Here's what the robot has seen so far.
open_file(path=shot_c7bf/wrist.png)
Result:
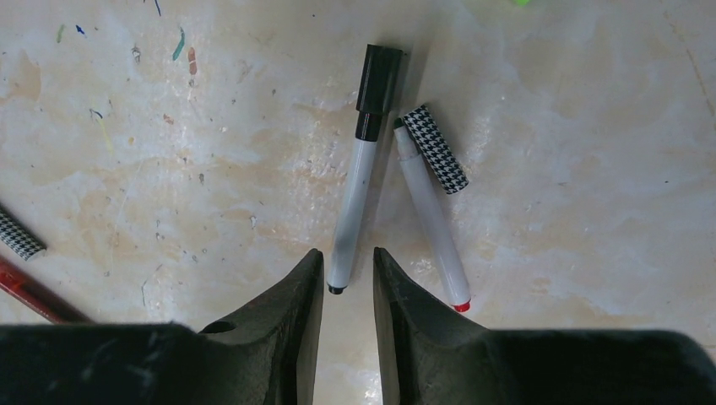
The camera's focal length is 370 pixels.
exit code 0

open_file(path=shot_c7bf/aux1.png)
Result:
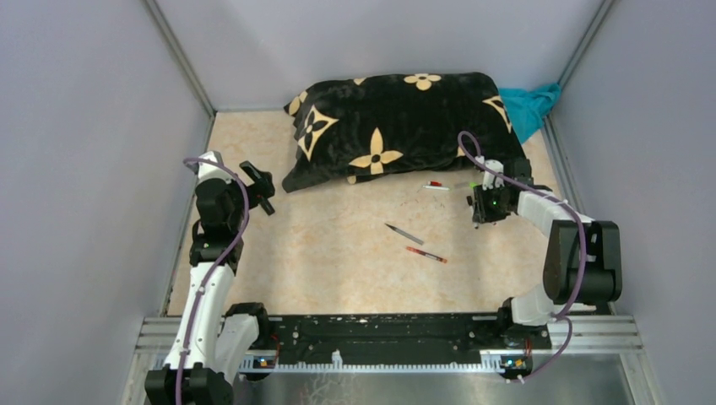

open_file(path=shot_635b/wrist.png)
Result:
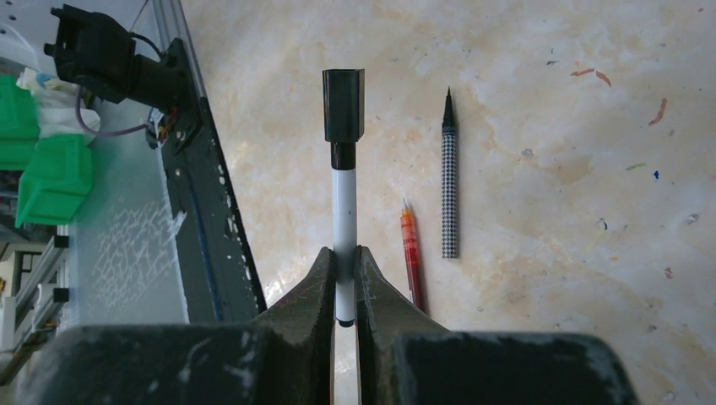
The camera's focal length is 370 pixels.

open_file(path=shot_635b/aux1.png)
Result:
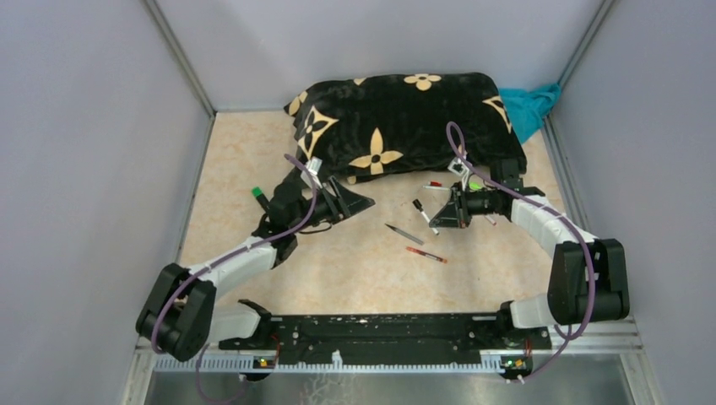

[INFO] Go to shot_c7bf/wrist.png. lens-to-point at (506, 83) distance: 132 mm
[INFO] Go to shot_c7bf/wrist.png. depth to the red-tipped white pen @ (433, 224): 150 mm
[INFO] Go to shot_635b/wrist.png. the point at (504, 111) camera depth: 237 mm
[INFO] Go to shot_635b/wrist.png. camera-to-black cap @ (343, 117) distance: 119 mm
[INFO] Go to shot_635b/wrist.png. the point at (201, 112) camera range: 491 mm
